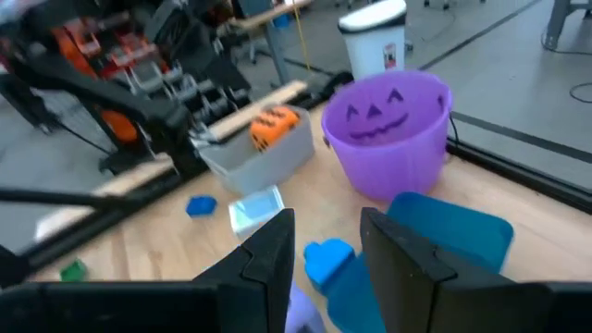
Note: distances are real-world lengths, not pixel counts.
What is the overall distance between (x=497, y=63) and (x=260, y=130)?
2.428 meters

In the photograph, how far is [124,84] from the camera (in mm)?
1982

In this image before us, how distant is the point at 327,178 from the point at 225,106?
1889 millimetres

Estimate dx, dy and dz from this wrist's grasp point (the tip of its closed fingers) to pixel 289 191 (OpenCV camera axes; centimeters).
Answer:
(-2.6, 2.4, 42.6)

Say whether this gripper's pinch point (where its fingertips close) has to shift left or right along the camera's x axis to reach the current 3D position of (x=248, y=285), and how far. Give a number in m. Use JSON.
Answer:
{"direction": "left", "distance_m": 0.020}

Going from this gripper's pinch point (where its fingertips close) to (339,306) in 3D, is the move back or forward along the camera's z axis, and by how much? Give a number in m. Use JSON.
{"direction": "forward", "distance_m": 0.199}

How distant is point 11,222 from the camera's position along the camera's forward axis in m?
2.309

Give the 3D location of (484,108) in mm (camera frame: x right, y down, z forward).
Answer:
(1197, -382, 1895)

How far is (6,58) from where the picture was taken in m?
0.501

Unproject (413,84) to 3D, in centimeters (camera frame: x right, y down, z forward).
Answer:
(17.9, -12.9, 45.7)

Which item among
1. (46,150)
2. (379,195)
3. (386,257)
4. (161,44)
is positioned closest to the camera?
(386,257)

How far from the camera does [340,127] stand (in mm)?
482

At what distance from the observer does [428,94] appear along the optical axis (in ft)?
1.449

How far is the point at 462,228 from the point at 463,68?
7.912 feet

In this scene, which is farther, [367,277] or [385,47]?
[385,47]

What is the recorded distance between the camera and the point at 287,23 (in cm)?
413.3

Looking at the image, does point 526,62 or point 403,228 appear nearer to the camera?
point 403,228

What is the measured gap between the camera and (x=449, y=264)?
0.063 m

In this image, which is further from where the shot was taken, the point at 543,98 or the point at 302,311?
the point at 543,98

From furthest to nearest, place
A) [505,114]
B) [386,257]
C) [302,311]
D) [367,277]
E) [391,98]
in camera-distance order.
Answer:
[505,114] > [391,98] > [367,277] > [302,311] > [386,257]

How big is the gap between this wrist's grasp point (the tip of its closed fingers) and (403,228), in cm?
3.2

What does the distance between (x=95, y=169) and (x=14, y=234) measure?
72.2 cm

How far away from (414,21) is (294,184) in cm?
352.6

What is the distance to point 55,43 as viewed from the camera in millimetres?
545

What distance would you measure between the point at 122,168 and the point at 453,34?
3.260 meters

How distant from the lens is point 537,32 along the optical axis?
242.9cm

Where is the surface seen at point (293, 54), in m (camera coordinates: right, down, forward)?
(-0.045, -1.351, 3.523)
